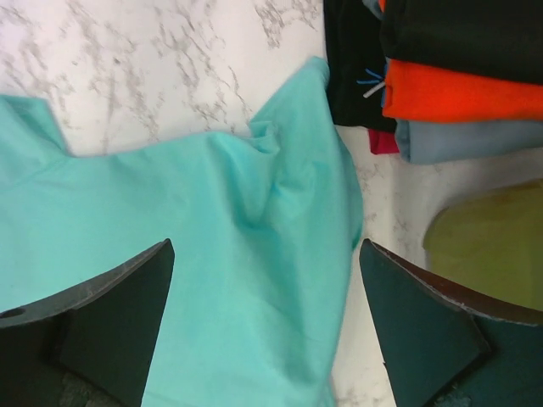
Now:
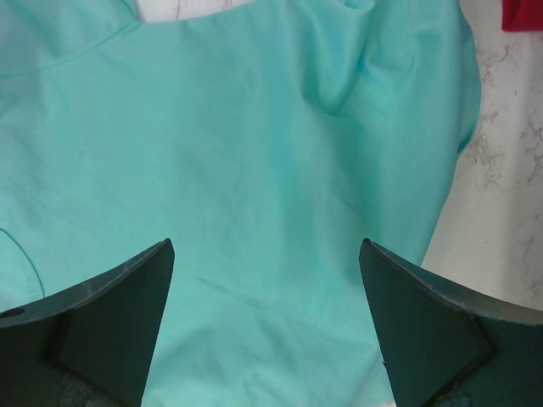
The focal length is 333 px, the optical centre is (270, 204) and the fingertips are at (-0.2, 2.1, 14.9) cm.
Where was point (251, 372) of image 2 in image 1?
out of view
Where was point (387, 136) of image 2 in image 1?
[299, 242]
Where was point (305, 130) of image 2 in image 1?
[233, 243]
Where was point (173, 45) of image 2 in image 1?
[104, 177]
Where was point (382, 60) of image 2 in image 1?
[288, 180]
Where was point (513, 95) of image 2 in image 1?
[384, 199]
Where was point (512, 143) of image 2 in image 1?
[388, 235]
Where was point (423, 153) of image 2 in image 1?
[328, 252]
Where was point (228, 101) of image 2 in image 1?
[160, 224]
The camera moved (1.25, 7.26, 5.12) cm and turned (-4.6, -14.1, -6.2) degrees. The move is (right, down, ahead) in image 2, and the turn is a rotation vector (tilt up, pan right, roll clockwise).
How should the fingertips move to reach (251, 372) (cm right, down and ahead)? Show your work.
In image 1: out of view, so can't triangulate
Depth by eye ≈ 28.1 cm
Right of the camera ≈ -1.6 cm
Down from the camera ≈ 14.4 cm
From the fingertips = (right, down, depth) − fingertips = (-1.6, 14.4, 28.1) − (-0.2, 2.1, 14.9) = (-1.4, 12.3, 13.2) cm
Would the fingertips close on that exact spot? no
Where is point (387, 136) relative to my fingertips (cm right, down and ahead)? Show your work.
In image 1: (299, 242)
Lens distortion: small
Corrected for the turn = (299, 242) rotated by (4.6, 14.1, 6.2) degrees = (381, 224)
Disparity in y = 224 − 136 = 88 px
Pixels from centre = 224 − 204 = 20 px
Depth = (focal length × move down − pixels from centre × move ahead) / disparity = (333 × 7.26 − 20 × 5.12) / 88 = (2417.58 − 102.4) / 88 = 2315.18 / 88 = 26.3 cm
Right of the camera = (x − centre x) × depth / focal length = (387 − 270) × 26.3 / 333 = 9.2 cm
Down from the camera = (y − centre y) × depth / focal length = (136 − 204) × 26.3 / 333 = -5.4 cm
From the fingertips = (right, down, depth) − fingertips = (9.2, -5.4, 26.3) − (-0.2, 2.1, 14.9) = (9.4, -7.5, 11.4) cm
Would the fingertips close on that exact spot? no
